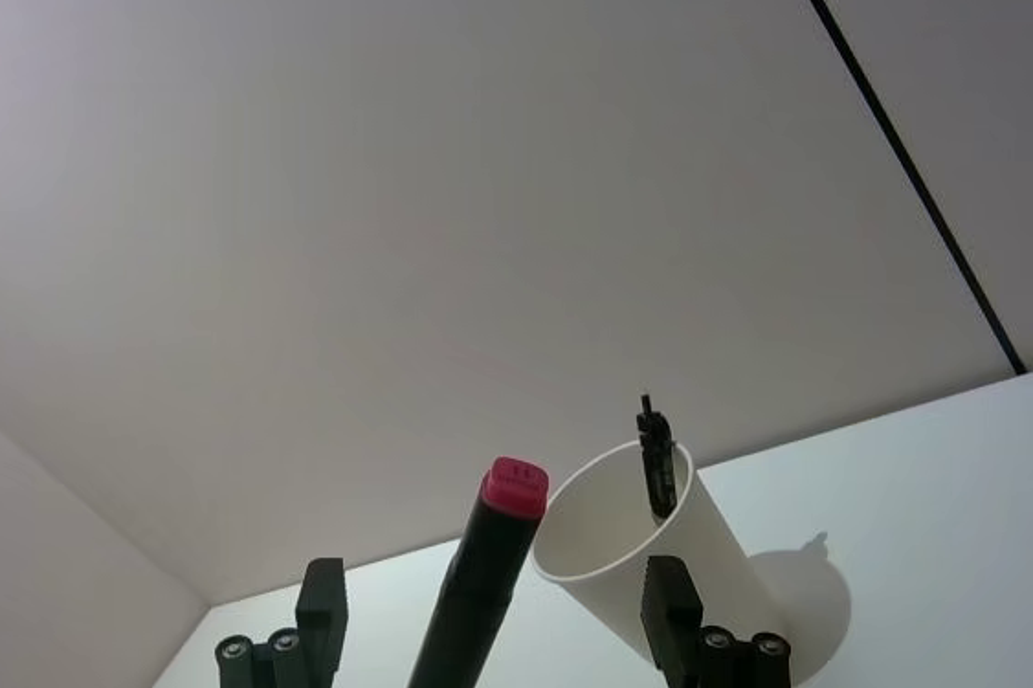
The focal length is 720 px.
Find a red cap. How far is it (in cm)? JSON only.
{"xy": [512, 485], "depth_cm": 14.3}
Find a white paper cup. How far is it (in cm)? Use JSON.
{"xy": [599, 536], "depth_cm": 37.0}
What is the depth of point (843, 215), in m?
0.366
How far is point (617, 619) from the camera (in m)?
0.319
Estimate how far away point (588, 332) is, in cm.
47.5
